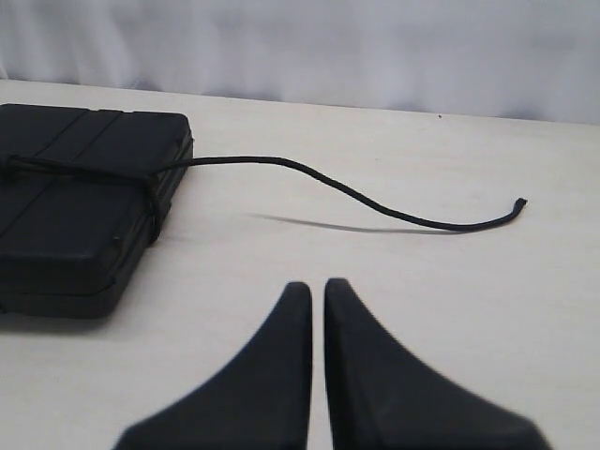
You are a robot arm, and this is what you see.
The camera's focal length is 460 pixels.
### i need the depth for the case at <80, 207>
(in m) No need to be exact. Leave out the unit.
0.36

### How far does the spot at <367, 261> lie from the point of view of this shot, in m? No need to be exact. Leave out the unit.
0.41

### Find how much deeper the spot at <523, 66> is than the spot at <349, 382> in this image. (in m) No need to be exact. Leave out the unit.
0.59

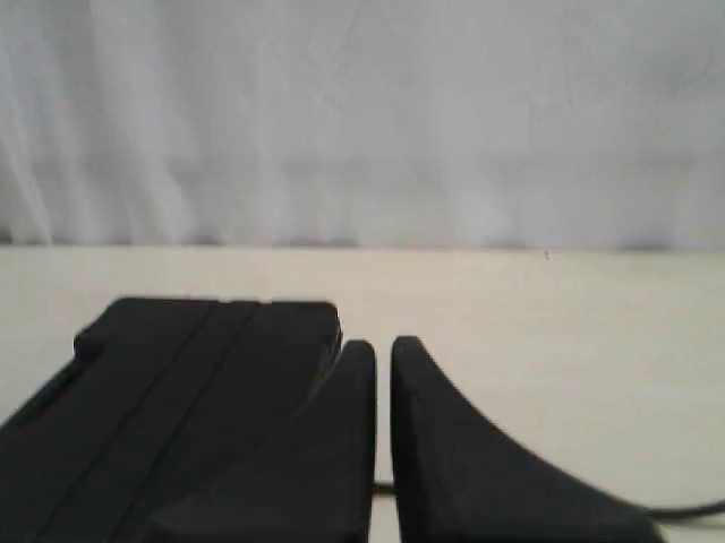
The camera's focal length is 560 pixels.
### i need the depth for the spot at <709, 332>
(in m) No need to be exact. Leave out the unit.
0.56

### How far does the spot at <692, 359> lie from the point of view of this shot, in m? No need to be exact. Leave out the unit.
0.52

